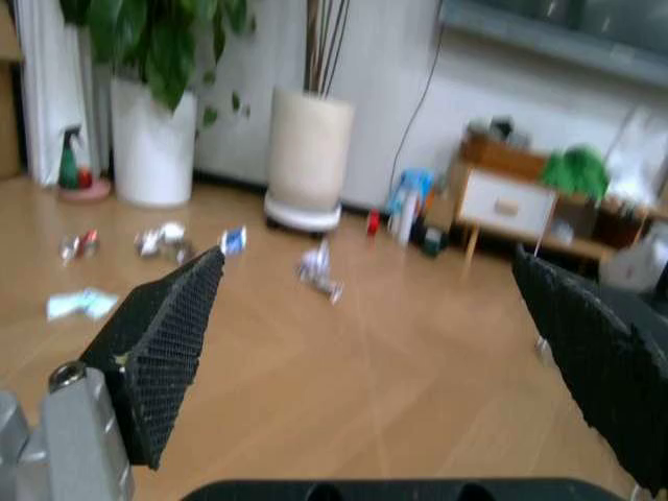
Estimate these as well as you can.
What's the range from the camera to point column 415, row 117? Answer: 2.015 m from the camera.
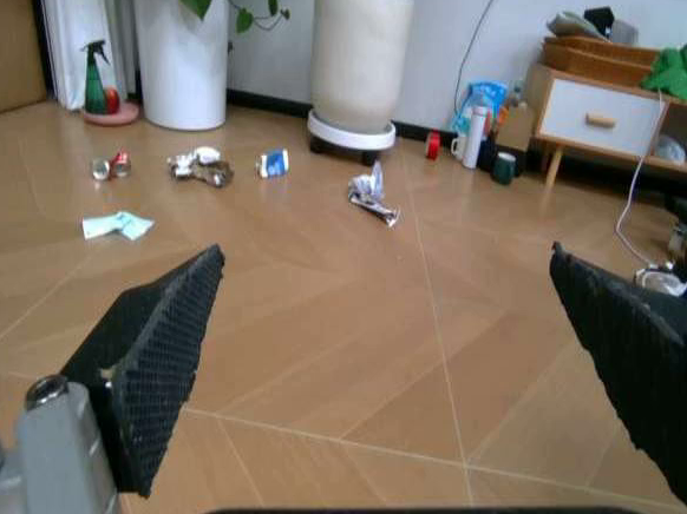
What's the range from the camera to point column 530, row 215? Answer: 1.479 m from the camera.
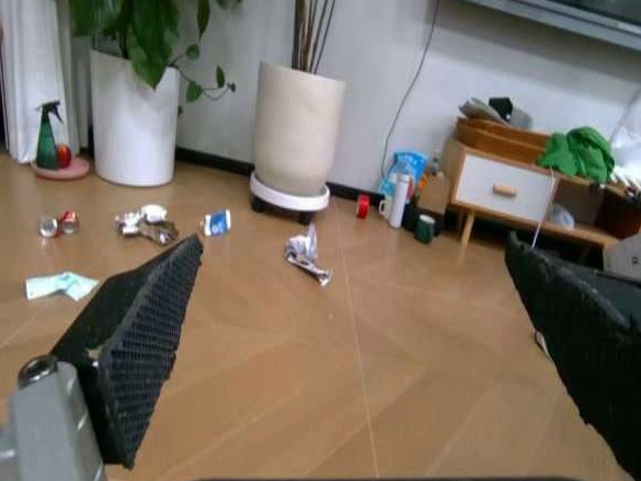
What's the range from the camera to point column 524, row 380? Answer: 1.041 m from the camera.
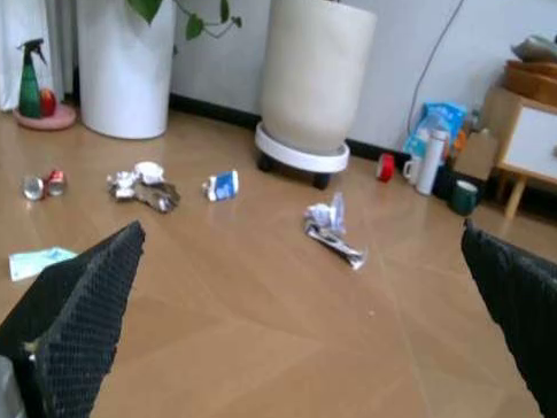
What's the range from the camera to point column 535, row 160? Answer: 1.572 m from the camera.
